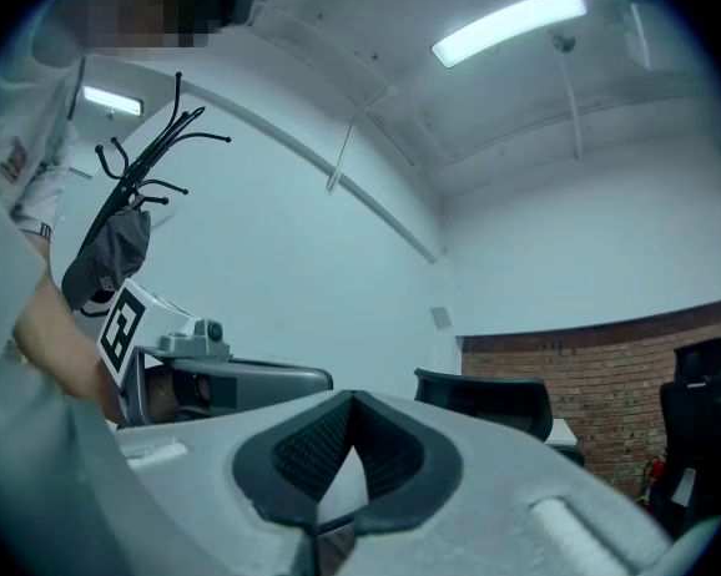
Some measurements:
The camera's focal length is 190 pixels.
Input: Depth check: which is nearer the camera, the spot at pixel 358,160 or the spot at pixel 487,236?
Output: The spot at pixel 358,160.
Input: What is the distance between the camera and the spot at pixel 245,228?
Output: 78 cm.
Input: How far off is the spot at pixel 477,193 from whoever took this picture?
Output: 203 cm.
